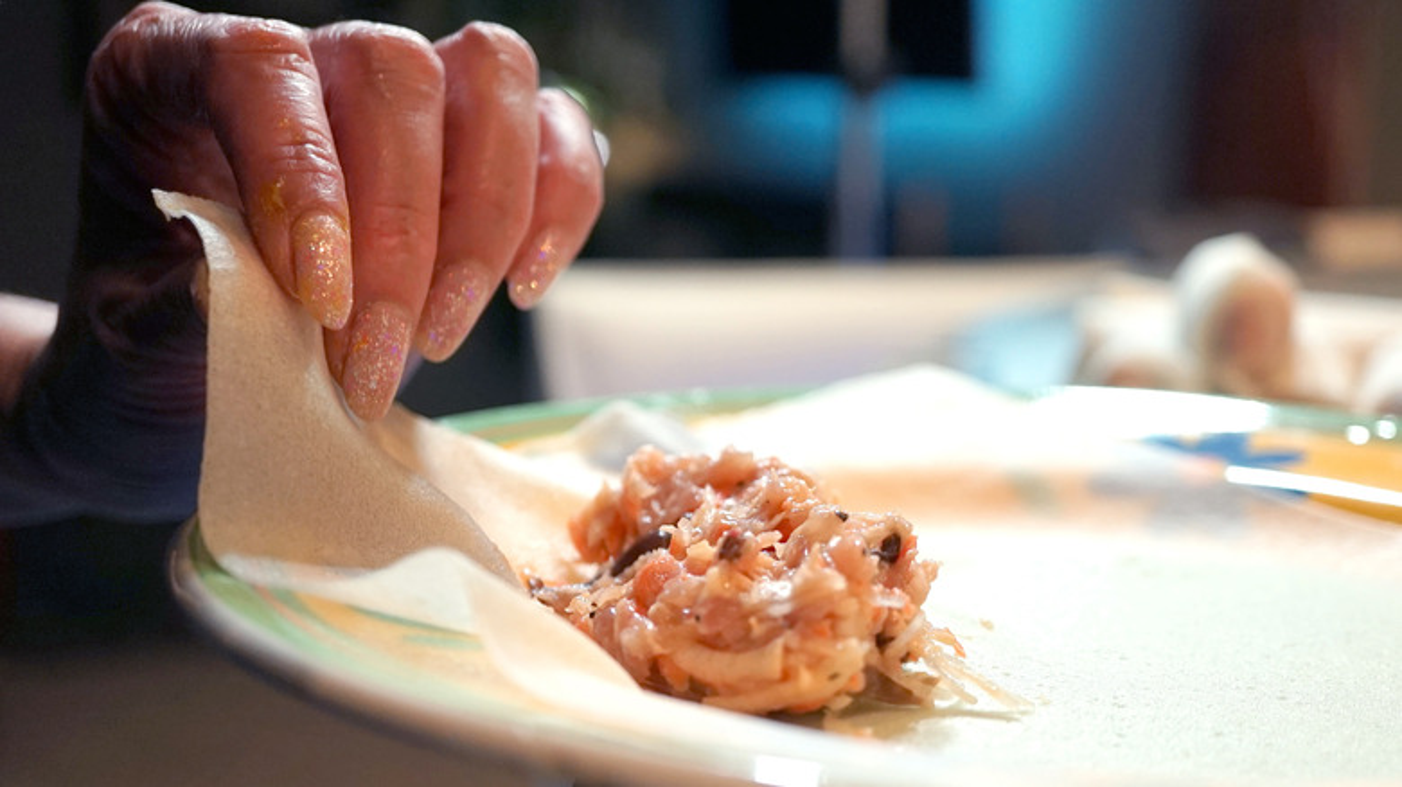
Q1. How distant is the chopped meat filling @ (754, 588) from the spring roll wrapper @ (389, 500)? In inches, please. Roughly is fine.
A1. 3 in

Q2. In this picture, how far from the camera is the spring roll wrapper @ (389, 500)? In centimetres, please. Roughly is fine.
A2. 35 cm

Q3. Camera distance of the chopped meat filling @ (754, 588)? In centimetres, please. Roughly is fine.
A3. 33 cm

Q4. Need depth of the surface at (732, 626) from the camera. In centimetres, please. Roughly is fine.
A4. 32 cm

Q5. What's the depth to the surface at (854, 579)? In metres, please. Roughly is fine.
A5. 0.33 m

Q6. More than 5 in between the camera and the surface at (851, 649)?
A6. Yes

